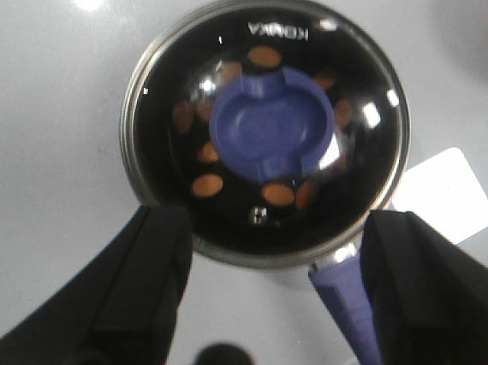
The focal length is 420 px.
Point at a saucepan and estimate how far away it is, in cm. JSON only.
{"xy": [265, 125], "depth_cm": 21.0}
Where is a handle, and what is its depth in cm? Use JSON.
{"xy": [337, 284], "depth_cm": 25.8}
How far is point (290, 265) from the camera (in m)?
0.252
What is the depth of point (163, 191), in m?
0.273
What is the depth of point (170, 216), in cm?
10.5
